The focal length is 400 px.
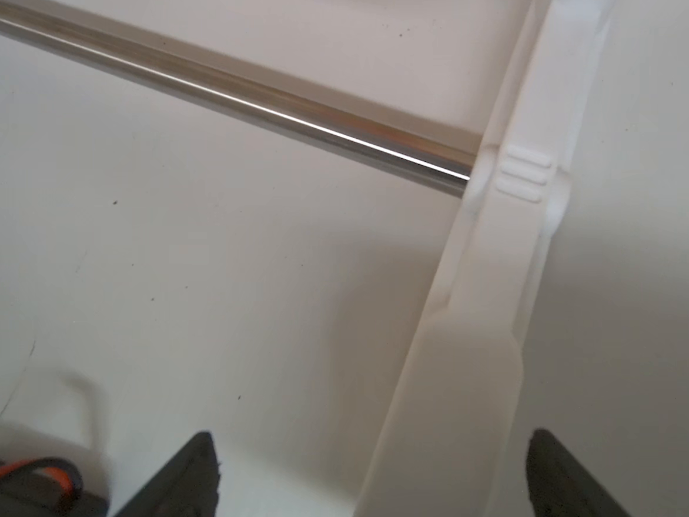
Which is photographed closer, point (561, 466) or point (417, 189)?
point (561, 466)

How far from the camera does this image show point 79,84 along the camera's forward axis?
22.2 centimetres

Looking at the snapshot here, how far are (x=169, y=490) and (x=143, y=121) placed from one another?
0.587 ft

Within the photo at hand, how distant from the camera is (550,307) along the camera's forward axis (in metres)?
0.152

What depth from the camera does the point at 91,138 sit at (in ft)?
0.689

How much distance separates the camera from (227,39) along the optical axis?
0.213 metres

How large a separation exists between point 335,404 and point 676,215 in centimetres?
15.4

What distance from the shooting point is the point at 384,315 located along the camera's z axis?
162 millimetres

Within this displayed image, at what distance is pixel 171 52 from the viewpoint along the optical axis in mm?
218

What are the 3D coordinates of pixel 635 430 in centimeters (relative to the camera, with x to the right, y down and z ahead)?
(10.3, 5.6, 13.7)

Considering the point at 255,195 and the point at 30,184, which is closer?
the point at 255,195

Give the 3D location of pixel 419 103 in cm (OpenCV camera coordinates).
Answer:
(3.7, -7.0, 18.4)

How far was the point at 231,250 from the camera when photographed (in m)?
0.180

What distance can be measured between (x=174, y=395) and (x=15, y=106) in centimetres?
18.1

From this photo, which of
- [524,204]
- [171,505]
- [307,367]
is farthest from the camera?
[307,367]

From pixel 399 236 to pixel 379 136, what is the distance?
47mm

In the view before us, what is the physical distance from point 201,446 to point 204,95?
16.6 centimetres

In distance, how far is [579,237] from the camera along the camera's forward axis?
156 mm

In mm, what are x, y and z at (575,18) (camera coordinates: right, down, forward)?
(87, -84, 138)

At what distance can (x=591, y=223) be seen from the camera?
15.7 centimetres

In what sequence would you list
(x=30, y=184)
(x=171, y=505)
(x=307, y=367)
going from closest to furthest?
1. (x=171, y=505)
2. (x=307, y=367)
3. (x=30, y=184)

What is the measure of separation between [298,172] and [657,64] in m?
0.174

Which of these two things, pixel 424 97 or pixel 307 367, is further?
pixel 424 97
